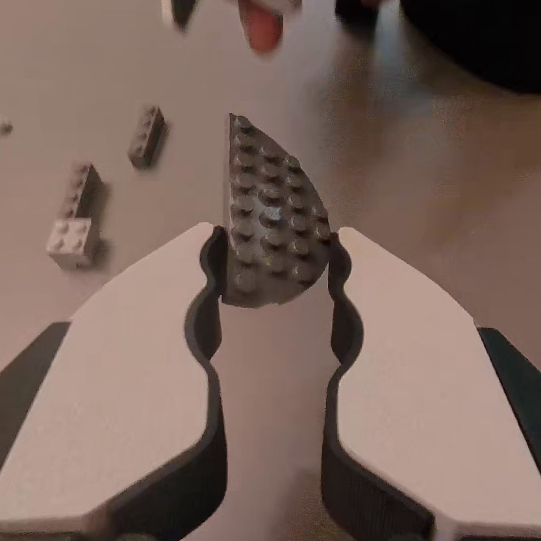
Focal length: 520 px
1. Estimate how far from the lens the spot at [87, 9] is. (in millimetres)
319 mm
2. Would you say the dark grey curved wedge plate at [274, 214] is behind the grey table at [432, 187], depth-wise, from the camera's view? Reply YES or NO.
NO
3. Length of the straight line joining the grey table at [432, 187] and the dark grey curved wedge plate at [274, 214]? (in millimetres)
119 mm
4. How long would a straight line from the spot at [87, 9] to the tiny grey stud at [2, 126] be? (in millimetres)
101 mm
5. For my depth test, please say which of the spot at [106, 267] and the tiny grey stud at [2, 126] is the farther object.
the tiny grey stud at [2, 126]
